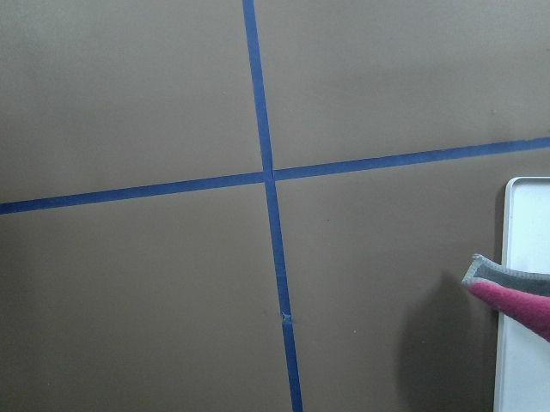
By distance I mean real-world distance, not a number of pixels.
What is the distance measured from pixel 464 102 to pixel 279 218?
0.638ft

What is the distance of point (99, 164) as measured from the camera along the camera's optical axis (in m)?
0.366

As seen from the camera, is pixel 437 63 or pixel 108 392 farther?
pixel 108 392

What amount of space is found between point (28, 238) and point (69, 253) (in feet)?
0.133

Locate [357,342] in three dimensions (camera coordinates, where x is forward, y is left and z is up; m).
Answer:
(0.376, -0.077, -0.127)

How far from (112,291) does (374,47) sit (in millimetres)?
327

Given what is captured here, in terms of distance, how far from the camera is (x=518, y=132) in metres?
0.357

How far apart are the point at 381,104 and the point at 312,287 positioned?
17.9 cm

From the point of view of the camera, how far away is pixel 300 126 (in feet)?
1.181

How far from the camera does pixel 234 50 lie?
35.5cm

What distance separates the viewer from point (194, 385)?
15.05 inches

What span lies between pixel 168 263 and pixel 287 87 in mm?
195

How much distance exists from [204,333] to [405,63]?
12.10 inches

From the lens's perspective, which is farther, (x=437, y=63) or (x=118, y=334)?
(x=118, y=334)

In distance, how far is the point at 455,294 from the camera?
370 millimetres

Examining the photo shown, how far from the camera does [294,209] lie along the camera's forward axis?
1.203ft

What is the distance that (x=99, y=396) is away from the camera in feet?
1.263

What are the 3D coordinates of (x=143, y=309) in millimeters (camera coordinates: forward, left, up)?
(377, 124, -95)

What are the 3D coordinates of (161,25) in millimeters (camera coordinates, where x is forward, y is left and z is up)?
(355, 101, 163)

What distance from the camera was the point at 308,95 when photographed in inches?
14.08
